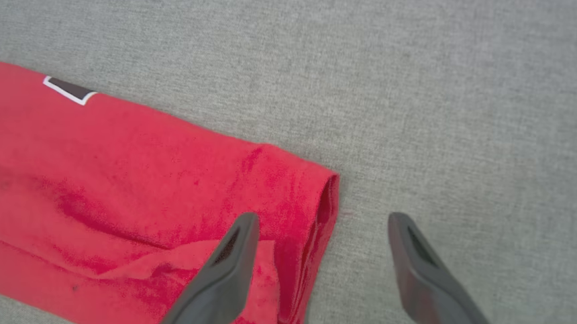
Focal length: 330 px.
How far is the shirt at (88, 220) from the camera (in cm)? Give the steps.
Physical size ~ 12.4 cm
Opposite edges: (59, 315), (125, 101)
Apparent size = sqrt((125 - 59)**2 + (315 - 101)**2) = 224 px
Depth = focal length * physical size / apparent size = 330 * 12.4 / 224 = 18.3 cm
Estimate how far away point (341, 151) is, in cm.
16.6
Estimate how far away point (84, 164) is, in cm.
17.7
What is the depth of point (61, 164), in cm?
17.8
